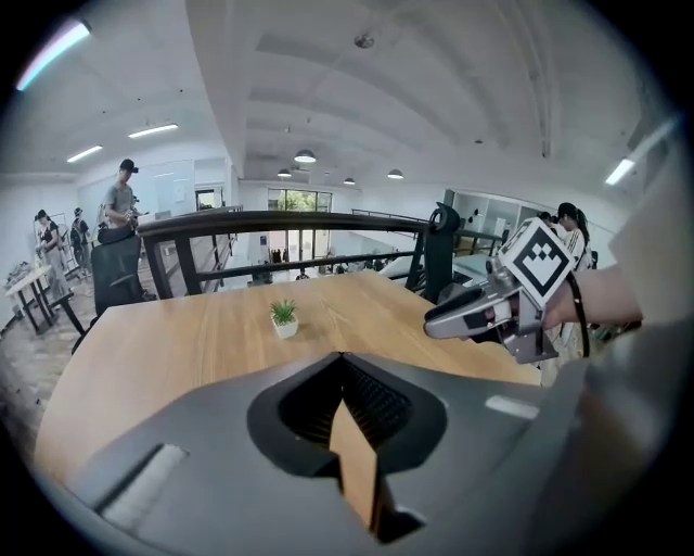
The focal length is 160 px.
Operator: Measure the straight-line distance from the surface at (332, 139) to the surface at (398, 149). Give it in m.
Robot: Approx. 2.35 m.
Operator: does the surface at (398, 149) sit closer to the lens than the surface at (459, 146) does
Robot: No.
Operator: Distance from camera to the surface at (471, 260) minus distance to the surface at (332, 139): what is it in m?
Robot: Approx. -3.06 m.
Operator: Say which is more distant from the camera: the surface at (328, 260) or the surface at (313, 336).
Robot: The surface at (328, 260).
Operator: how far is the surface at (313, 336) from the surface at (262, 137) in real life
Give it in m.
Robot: Approx. 6.21 m.
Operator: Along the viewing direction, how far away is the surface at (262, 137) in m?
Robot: Approx. 3.88 m.
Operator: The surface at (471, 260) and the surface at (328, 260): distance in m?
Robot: Approx. 1.42 m.
